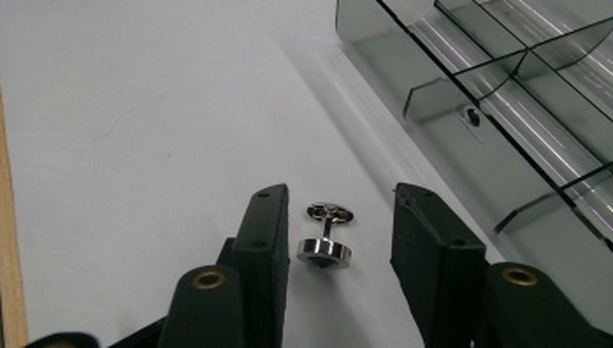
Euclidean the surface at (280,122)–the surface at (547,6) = 172 mm
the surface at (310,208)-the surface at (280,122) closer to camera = the surface at (310,208)
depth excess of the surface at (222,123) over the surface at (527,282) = 106 mm
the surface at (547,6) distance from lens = 218 mm
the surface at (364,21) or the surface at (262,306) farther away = the surface at (364,21)
